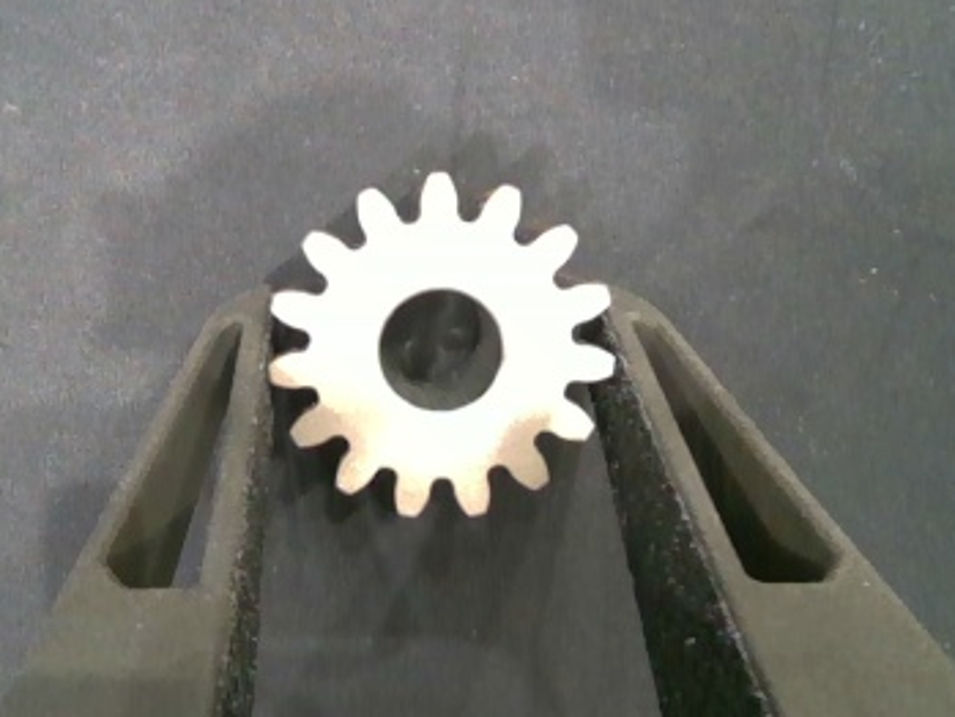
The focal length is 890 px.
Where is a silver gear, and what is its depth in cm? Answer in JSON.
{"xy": [433, 255], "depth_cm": 10.9}
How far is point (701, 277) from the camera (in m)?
0.13
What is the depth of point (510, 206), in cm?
10.7
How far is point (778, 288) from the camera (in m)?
0.13
